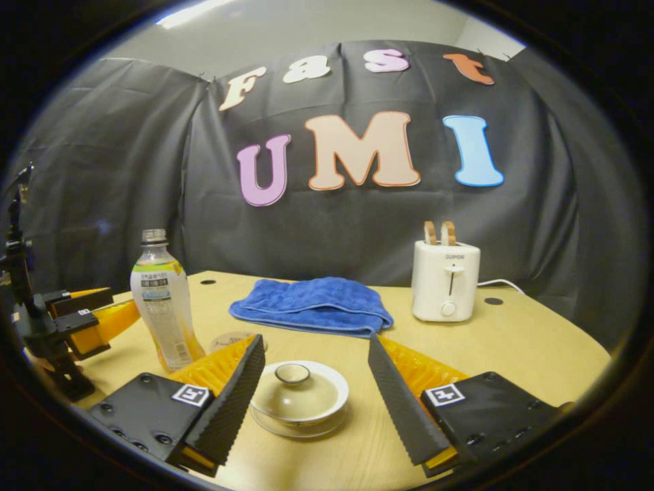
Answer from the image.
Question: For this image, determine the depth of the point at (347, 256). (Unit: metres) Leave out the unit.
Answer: 0.736

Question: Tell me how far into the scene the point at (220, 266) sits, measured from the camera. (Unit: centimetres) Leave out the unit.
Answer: 91.7

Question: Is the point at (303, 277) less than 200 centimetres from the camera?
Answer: Yes

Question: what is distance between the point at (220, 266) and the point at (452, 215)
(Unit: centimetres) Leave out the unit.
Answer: 96.5

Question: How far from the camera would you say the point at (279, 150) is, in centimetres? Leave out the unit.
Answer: 76.2

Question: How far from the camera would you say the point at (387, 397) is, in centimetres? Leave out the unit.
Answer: 8.7

